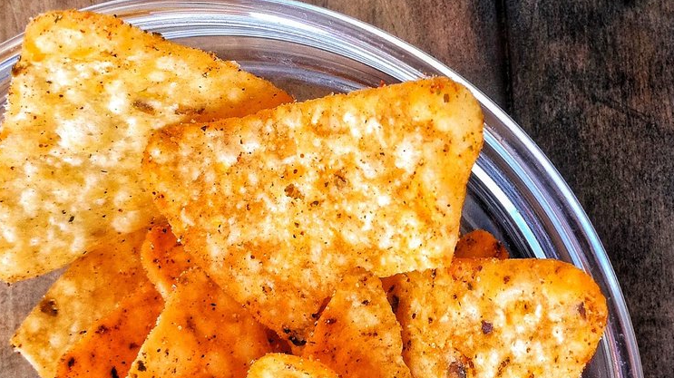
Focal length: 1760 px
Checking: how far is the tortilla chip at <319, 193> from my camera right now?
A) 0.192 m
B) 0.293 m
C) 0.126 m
B)
